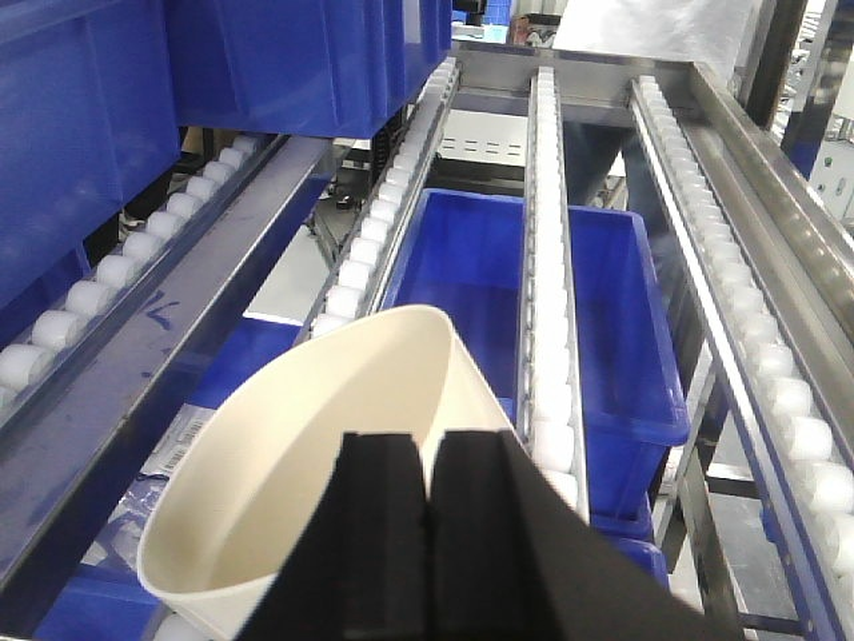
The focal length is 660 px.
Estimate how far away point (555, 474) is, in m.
0.337
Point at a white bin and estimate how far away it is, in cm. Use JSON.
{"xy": [320, 441], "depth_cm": 32.3}
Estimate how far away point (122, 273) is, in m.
0.450
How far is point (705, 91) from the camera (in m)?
0.904
